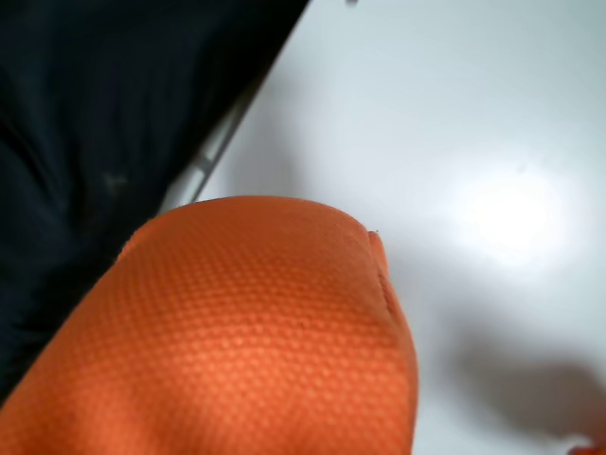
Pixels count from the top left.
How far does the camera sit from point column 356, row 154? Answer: 23 cm
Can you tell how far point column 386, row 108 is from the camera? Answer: 22 cm
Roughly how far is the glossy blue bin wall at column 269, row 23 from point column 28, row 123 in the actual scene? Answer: no glossy blue bin wall visible
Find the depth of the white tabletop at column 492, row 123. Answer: 20 cm
